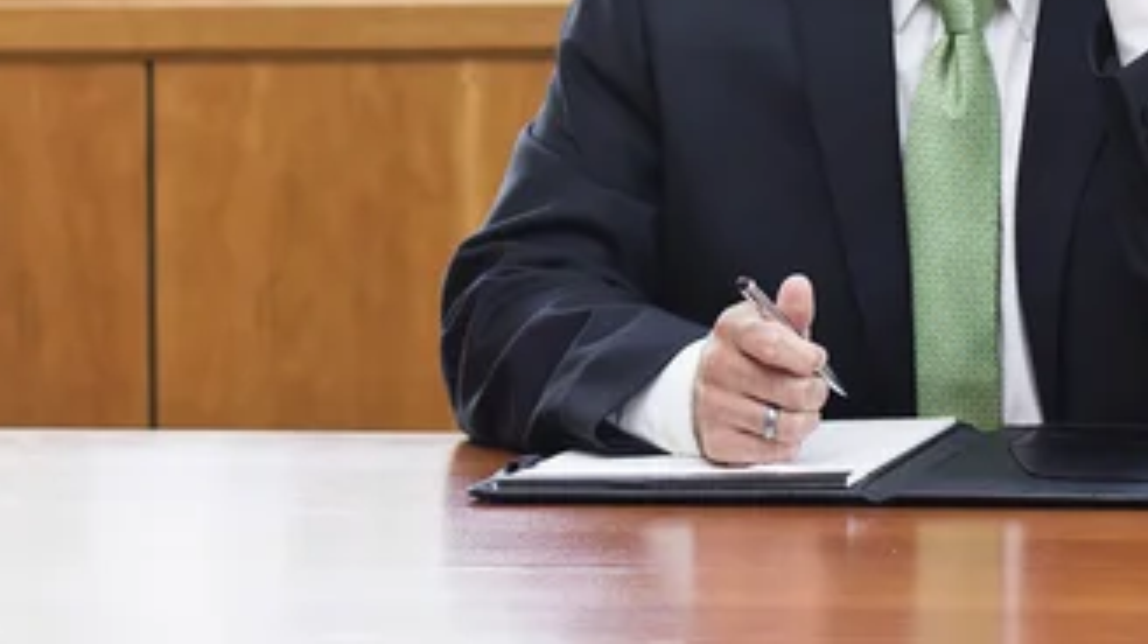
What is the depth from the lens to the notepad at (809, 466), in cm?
354.9
